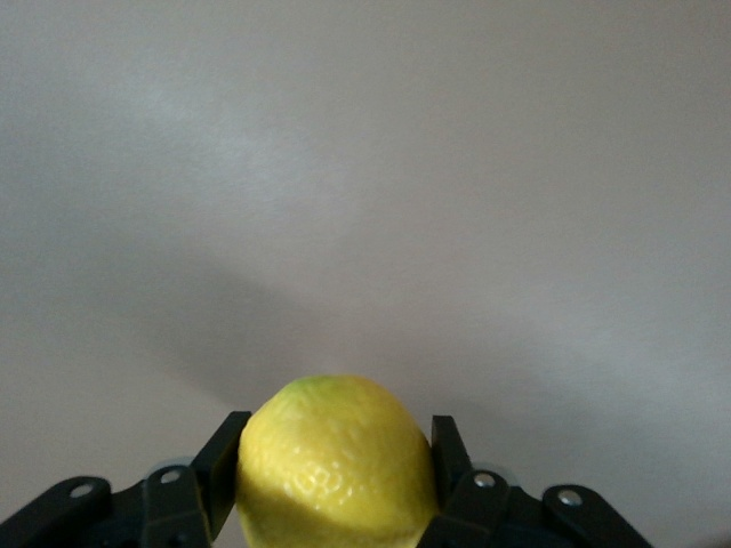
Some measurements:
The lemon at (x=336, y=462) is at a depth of 114 millimeters.
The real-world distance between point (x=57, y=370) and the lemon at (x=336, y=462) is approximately 247 millimeters.
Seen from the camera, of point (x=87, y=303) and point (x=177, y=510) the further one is point (x=87, y=303).
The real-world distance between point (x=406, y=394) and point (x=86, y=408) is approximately 201 millimeters.
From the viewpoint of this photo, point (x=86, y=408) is 275 millimeters away.
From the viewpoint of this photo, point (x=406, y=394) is 273 millimeters away.
